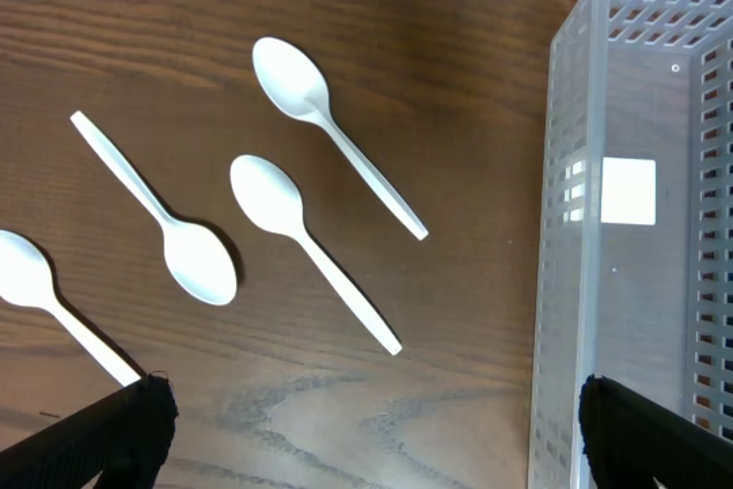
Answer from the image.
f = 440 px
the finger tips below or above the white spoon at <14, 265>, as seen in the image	below
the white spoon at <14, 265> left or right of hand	left
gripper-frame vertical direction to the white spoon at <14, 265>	down
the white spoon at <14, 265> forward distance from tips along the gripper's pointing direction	0.18 meters
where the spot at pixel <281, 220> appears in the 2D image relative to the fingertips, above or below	above
